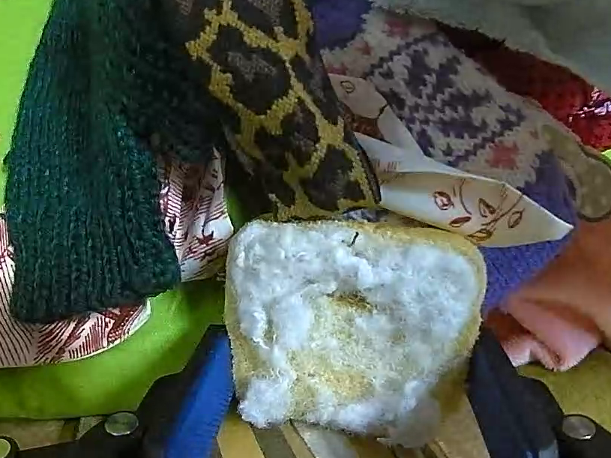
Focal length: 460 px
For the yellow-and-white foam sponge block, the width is 6.0 centimeters.
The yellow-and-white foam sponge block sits 10.5 centimeters from the camera.
